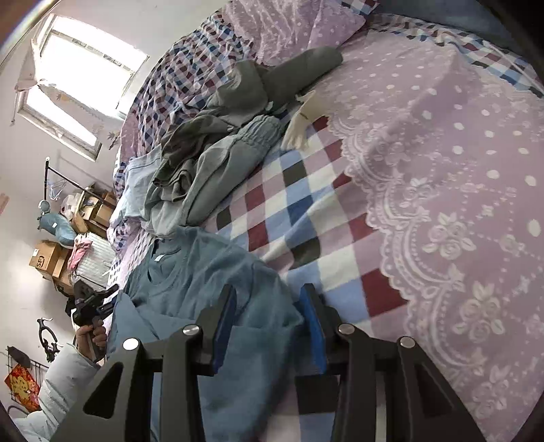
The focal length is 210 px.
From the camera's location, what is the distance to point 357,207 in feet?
0.425

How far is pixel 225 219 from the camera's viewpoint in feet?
0.789

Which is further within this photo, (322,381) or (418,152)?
(418,152)

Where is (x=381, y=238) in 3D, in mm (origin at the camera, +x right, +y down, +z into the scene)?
(62, 2, 103)

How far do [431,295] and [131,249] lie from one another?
81.4 cm

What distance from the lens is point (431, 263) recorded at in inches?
2.92

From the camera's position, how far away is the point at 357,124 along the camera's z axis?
0.535 feet

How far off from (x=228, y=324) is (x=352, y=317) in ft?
0.199

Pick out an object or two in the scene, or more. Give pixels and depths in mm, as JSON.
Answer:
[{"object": "blue T-shirt", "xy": [204, 278], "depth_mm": 197}, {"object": "checked bed cover", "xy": [296, 218], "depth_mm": 169}]

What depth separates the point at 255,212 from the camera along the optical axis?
208 millimetres

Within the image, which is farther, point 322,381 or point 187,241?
point 187,241

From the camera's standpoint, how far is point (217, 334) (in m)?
0.076

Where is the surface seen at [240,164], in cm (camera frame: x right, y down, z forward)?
(-3.3, -8.4, 23.4)

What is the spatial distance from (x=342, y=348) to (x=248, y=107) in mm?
303

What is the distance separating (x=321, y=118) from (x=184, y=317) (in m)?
0.257

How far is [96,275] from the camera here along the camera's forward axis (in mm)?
1096

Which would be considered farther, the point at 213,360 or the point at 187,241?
the point at 187,241

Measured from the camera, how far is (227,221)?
235 millimetres
